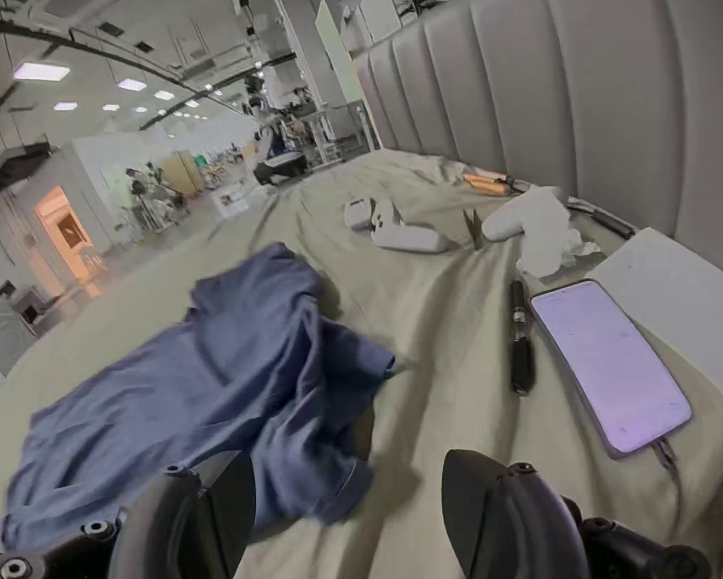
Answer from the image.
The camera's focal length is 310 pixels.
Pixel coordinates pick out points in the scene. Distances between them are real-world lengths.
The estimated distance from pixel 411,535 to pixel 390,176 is 63.8 cm.
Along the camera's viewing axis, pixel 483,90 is 43.3 cm out.
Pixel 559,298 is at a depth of 23.4 cm.
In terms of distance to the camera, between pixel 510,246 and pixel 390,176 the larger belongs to pixel 390,176.
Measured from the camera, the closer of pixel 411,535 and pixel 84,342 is pixel 411,535.
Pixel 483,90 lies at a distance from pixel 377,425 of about 52.7 cm.
